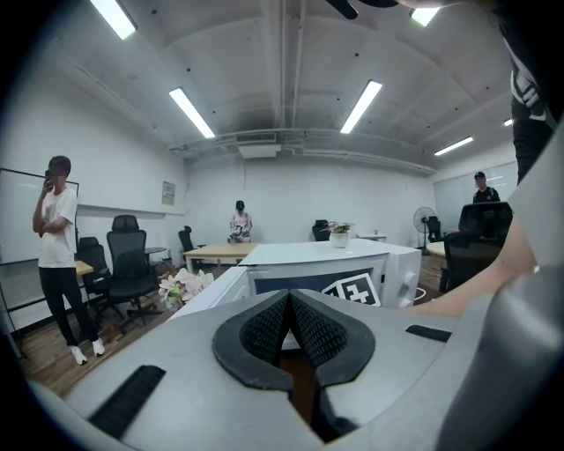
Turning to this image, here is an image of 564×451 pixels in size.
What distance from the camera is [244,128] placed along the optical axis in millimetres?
2742

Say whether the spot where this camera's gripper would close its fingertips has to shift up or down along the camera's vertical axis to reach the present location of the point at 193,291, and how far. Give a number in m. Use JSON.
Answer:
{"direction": "down", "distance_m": 0.137}

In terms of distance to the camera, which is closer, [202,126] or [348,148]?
[202,126]

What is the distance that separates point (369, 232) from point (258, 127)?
3.947 metres

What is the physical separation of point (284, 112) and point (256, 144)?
35.06 inches

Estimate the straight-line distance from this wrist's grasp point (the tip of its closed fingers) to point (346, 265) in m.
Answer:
0.212

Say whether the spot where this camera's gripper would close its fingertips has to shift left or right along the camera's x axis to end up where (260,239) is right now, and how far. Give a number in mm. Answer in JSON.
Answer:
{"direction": "left", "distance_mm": 655}

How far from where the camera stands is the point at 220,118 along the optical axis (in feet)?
7.448

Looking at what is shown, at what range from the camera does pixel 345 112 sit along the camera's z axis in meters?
2.351

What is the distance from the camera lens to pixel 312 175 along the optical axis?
3336 millimetres

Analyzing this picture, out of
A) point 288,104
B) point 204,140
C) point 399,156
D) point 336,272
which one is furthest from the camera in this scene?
point 399,156

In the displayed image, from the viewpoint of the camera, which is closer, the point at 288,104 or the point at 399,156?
the point at 288,104

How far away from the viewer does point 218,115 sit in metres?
2.178

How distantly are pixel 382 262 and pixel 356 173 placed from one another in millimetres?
3823

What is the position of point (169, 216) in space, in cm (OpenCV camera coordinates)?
(-298.0, -23.7, 279.5)

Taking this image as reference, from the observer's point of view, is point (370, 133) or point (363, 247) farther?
point (370, 133)

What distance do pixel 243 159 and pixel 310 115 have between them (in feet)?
6.664

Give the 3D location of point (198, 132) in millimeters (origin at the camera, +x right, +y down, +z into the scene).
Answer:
(-2070, -2219, 2466)

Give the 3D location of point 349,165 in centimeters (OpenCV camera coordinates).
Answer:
(177.0, -168.0, 332.1)

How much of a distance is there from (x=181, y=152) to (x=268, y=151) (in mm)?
2407

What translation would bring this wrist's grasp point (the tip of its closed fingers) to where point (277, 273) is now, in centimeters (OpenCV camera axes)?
(-2.5, 4.3, 14.7)

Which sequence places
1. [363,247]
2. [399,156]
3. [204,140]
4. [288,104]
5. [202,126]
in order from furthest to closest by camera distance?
[399,156] → [204,140] → [288,104] → [202,126] → [363,247]

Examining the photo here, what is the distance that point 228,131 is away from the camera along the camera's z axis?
2758 mm

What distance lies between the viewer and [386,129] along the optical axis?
2702 mm

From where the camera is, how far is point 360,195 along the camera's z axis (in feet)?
10.936

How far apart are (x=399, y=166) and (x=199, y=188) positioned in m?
6.077

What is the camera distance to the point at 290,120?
2.633 metres
